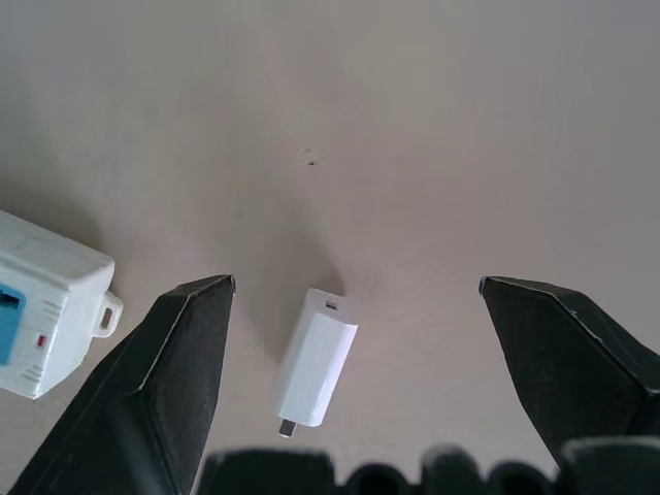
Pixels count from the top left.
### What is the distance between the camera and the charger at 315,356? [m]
0.165 m

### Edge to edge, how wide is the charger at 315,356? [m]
0.024 m

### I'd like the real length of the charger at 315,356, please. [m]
0.056 m

